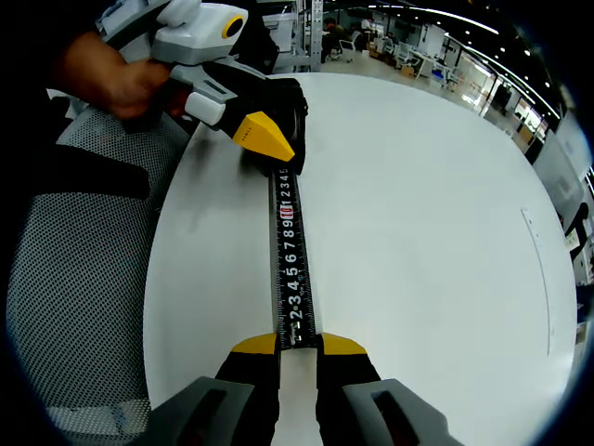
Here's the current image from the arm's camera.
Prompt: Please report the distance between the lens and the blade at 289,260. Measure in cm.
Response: 13.0 centimeters

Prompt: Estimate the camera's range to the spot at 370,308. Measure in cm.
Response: 13.2 centimeters

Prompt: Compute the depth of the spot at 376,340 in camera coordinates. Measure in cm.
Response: 12.2 centimeters

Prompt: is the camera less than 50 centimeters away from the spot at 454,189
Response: yep

